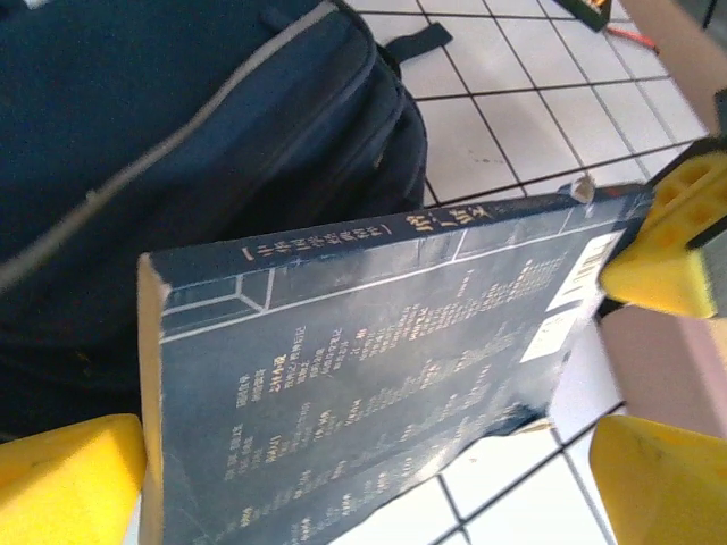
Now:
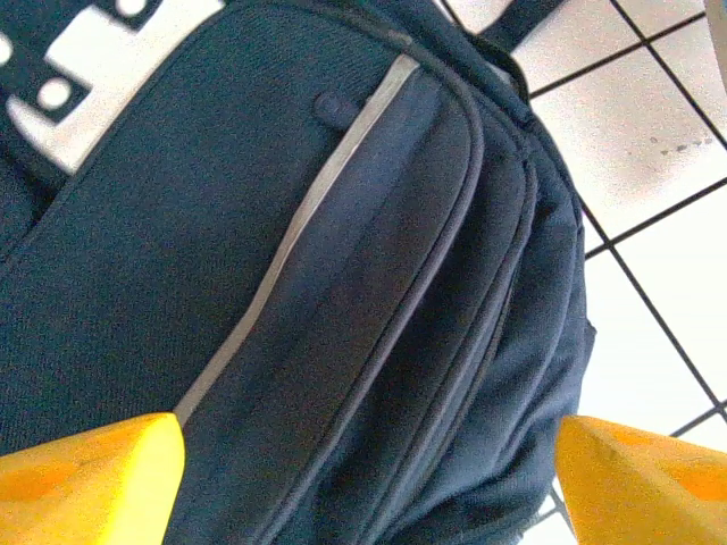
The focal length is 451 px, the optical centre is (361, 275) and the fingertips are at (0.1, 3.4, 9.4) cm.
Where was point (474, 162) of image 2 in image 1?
[368, 63]
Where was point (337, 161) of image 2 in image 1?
[277, 42]
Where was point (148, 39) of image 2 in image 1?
out of view
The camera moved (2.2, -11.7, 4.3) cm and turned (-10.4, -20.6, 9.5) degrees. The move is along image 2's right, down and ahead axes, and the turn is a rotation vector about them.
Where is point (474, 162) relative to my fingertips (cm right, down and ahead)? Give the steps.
Match in image 1: (368, 63)
Lens distortion: small
With the camera's turn undone = (368, 63) rotated by (10.4, 20.6, -9.5) degrees = (498, -79)
Disparity in y = -79 - 162 = -241 px
Pixels from centre = -79 - 275 = -354 px
Depth = (focal length * move down - pixels from centre * move ahead) / disparity = (451 * (-11.7) - (-354) * 4.3) / (-241) = (-5276.7 - (-1522.2)) / (-241) = -3754.5 / (-241) = 15.6 cm
Right of the camera = (x - centre x) * depth / focal length = (474 - 361) * 15.6 / 451 = 3.9 cm
Down from the camera = (y - centre y) * depth / focal length = (162 - 275) * 15.6 / 451 = -3.9 cm
Offset = (right, down, depth) - fingertips = (3.9, -3.9, 15.6) - (0.1, 3.4, 9.4) = (3.8, -7.3, 6.2) cm
Would the fingertips close on that exact spot? no
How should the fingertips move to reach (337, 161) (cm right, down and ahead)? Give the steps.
Match in image 1: (277, 42)
Lens distortion: small
With the camera's turn undone = (277, 42) rotated by (10.4, 20.6, -9.5) degrees = (392, -62)
Disparity in y = -62 - 161 = -223 px
Pixels from centre = -62 - 275 = -337 px
Depth = (focal length * move down - pixels from centre * move ahead) / disparity = (451 * (-11.7) - (-337) * 4.3) / (-223) = (-5276.7 - (-1449.1)) / (-223) = -3827.6 / (-223) = 17.2 cm
Right of the camera = (x - centre x) * depth / focal length = (337 - 361) * 17.2 / 451 = -0.9 cm
Down from the camera = (y - centre y) * depth / focal length = (161 - 275) * 17.2 / 451 = -4.3 cm
Offset = (right, down, depth) - fingertips = (-0.9, -4.3, 17.2) - (0.1, 3.4, 9.4) = (-1.0, -7.7, 7.8) cm
Would the fingertips close on that exact spot? no
